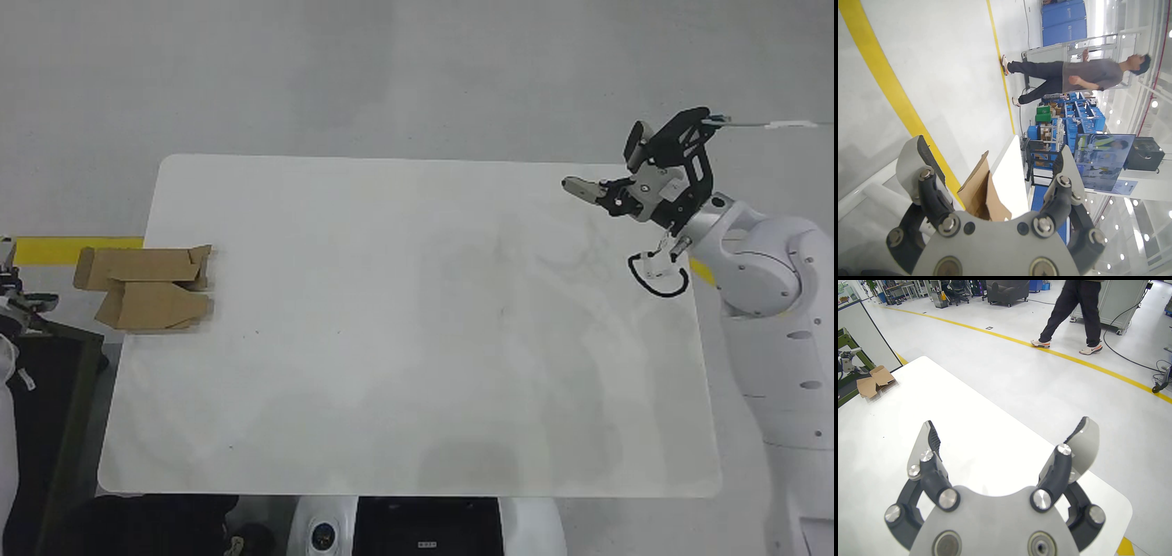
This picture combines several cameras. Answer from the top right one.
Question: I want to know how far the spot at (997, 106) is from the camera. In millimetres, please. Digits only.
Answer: 1642

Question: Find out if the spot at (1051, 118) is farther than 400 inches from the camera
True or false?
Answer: False

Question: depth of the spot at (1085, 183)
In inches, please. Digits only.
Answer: 94.7

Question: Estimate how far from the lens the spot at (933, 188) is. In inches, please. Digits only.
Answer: 3.0

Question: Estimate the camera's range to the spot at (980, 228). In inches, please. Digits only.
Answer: 2.3

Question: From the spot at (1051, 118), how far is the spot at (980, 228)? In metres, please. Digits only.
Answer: 4.493

